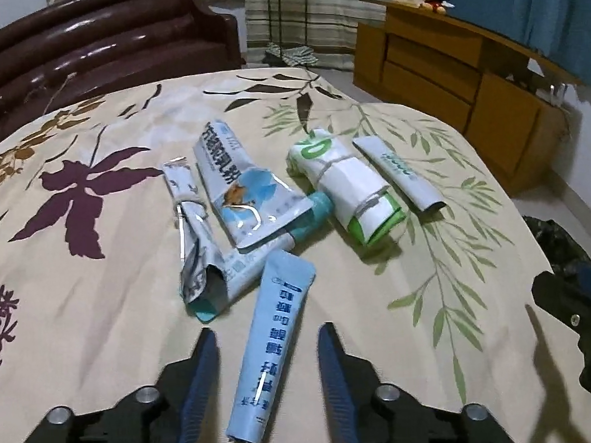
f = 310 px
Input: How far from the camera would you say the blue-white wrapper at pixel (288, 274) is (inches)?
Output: 5.3 in
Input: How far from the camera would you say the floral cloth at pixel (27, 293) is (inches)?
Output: 5.6 in
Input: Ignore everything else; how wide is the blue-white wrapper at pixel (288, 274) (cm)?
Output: 1.6 cm
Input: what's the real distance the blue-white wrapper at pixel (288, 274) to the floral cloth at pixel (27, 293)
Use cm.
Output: 15.3 cm
